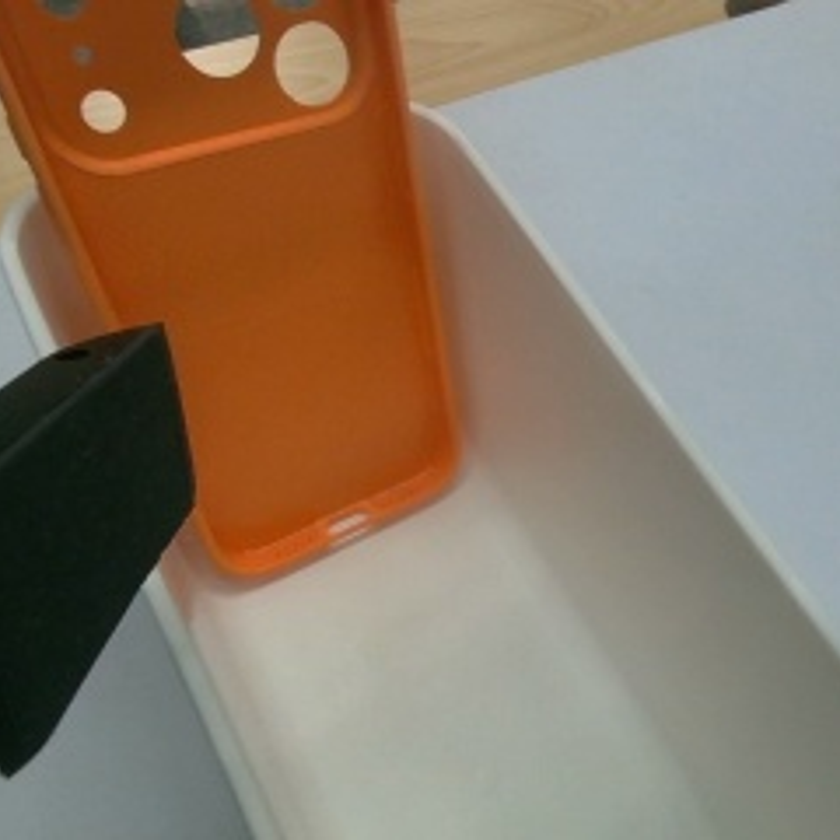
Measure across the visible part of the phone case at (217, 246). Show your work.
Real span ≈ 7.3 cm
Edges: (94, 298), (413, 165)
Span in pixels = √((413 - 94)² + (298 - 165)²) = 346 px
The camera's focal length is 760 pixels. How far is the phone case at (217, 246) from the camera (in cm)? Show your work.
Distance from the camera = focal length × real span / span in pixels = 760 × 7.3 / 346 = 16.0 cm
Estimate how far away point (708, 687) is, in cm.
17.0
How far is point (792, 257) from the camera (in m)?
0.308
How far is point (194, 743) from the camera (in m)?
0.186
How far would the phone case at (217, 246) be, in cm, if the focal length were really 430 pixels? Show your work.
Distance from the camera = focal length × real span / span in pixels = 430 × 7.3 / 346 = 9.1 cm
